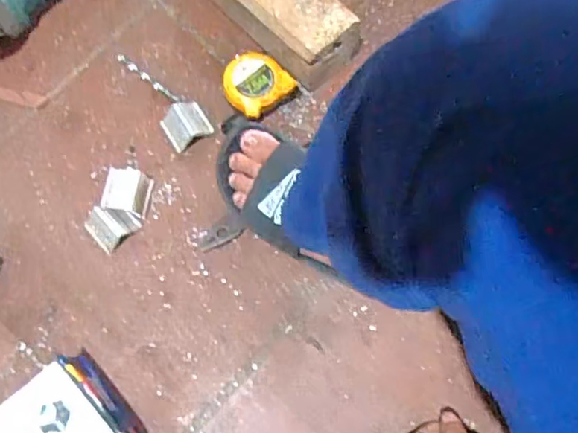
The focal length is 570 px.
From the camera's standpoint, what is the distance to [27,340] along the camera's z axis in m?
0.626

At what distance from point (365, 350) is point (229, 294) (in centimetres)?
16.2

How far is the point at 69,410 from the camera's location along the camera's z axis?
0.562m

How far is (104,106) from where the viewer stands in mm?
690

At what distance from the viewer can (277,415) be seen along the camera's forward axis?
2.007 feet

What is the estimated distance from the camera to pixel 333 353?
62.4 centimetres

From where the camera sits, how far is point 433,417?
23.71 inches

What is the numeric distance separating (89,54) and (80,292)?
0.292 metres

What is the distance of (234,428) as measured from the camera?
0.607m

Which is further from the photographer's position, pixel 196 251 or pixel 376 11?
pixel 376 11

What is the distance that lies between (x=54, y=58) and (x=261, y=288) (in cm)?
38.4

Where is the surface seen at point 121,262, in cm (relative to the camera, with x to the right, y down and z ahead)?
(-19.1, 5.2, 65.1)

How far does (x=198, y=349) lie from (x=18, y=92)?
15.03 inches

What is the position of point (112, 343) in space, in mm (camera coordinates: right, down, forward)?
(-194, 139, 625)

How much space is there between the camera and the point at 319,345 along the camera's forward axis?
0.625 meters

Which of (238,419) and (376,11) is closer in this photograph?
(238,419)

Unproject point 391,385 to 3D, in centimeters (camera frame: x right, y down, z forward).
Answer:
(11.0, 18.3, 61.5)

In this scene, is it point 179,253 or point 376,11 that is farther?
point 376,11

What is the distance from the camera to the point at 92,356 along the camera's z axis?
61.9 cm

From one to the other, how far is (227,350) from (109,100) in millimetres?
332

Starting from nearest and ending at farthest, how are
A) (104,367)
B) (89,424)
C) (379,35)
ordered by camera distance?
(89,424), (104,367), (379,35)

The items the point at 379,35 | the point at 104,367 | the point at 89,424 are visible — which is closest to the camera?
the point at 89,424

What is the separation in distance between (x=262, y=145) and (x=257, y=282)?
0.153 metres
